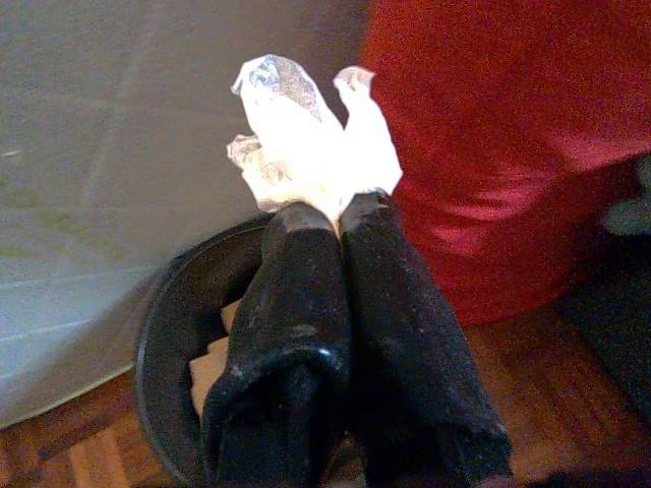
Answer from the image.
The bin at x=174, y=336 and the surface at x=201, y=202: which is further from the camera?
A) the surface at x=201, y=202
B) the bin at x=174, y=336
B
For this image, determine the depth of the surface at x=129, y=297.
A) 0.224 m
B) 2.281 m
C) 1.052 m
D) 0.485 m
D
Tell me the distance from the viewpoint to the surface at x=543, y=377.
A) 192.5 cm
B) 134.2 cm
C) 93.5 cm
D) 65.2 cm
D
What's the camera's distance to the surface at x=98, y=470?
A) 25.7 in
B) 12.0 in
A
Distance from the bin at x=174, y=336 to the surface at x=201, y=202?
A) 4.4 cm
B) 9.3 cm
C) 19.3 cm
C
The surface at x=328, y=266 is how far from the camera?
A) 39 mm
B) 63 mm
B
